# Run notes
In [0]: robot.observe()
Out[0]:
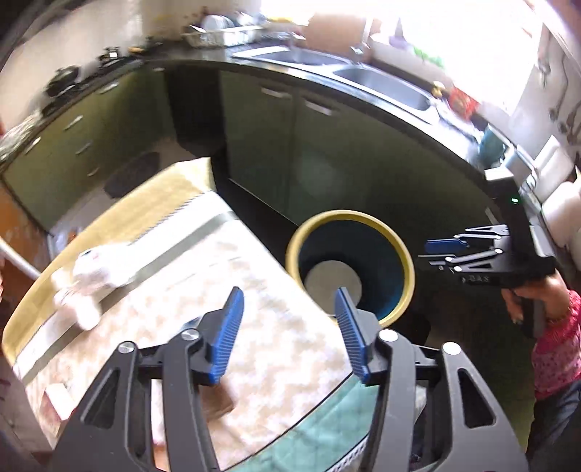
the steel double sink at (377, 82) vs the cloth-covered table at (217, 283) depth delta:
0.446 m
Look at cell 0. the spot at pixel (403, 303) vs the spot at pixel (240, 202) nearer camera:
the spot at pixel (403, 303)
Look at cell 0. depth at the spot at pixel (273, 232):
1.108 m
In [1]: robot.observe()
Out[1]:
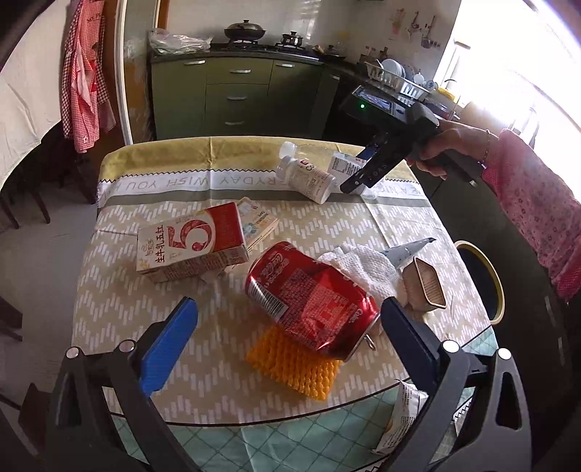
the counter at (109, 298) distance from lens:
0.182 m
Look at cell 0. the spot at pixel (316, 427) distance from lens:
0.189 m
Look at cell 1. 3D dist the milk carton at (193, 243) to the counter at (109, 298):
0.126 m
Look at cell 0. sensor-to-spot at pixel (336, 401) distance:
0.208 m
